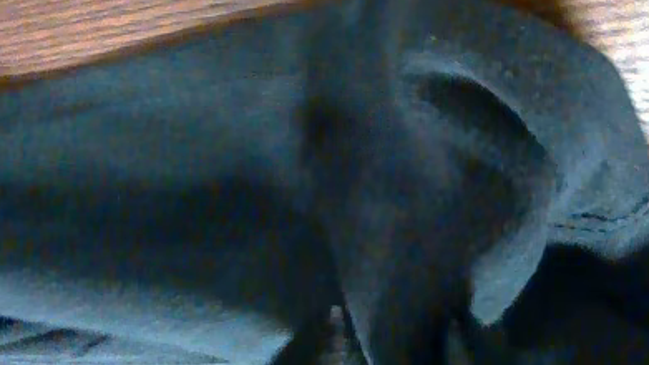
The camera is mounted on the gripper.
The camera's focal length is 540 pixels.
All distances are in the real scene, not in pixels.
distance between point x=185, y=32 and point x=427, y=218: 7.1 centimetres.
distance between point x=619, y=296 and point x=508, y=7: 7.6 centimetres.
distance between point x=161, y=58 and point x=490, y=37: 7.6 centimetres.
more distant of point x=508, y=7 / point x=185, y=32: Point x=185, y=32.
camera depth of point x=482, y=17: 9.8 centimetres.
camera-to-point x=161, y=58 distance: 12.9 centimetres.
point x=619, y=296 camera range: 12.5 centimetres.
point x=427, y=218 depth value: 10.6 centimetres.
